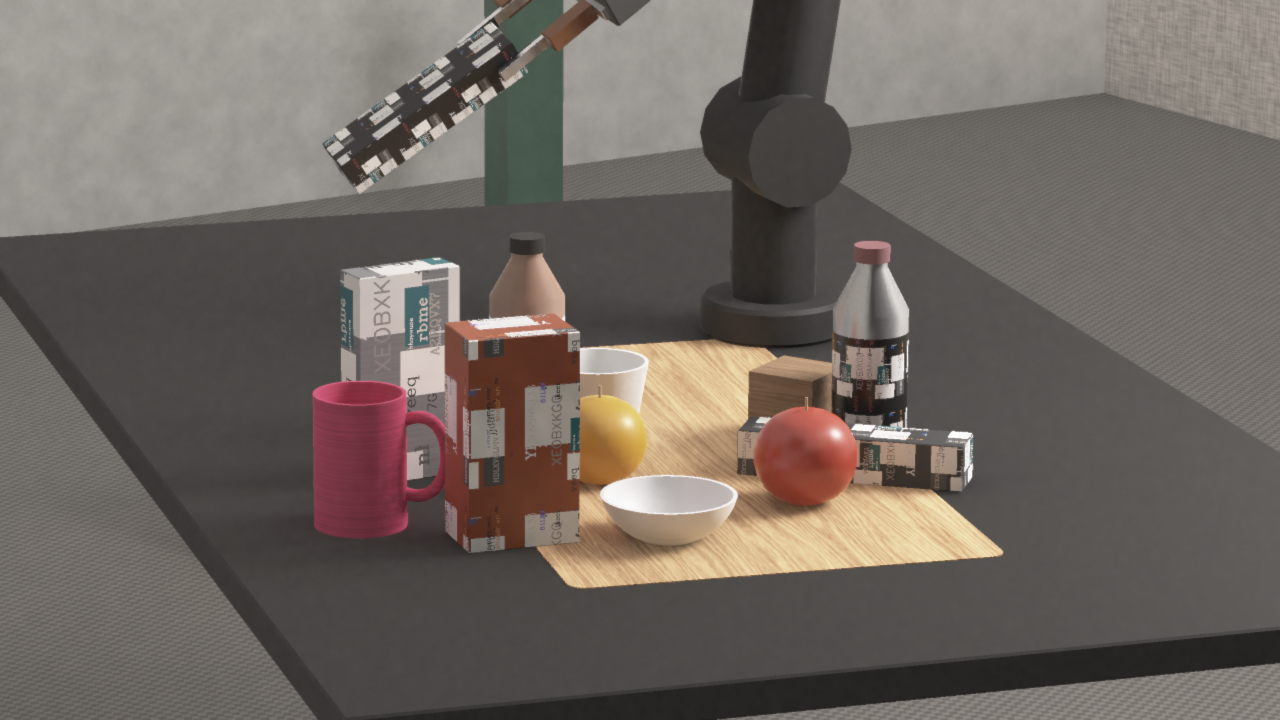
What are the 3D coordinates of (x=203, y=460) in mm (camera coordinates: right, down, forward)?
(-364, 84, 3815)

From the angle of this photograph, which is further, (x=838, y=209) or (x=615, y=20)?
(x=838, y=209)

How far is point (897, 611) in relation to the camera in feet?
11.271

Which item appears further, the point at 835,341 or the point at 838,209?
the point at 838,209

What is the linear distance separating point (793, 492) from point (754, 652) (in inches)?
13.69

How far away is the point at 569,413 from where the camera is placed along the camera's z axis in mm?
3565

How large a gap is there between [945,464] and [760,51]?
1.869 ft

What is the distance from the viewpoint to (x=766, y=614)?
3.426 metres

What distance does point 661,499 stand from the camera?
11.974ft

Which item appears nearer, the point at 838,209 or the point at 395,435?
the point at 395,435

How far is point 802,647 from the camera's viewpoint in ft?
10.997

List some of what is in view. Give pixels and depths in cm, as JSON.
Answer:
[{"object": "box", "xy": [423, 108], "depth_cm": 402.3}]

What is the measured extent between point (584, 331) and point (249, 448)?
1.594 feet

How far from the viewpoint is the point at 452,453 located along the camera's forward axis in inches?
141.14

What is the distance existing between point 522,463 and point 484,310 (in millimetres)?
762

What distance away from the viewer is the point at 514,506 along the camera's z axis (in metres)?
3.568

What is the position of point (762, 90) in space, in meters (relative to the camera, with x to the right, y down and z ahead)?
(0.111, -0.244, 4.151)

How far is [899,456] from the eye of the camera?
3742mm
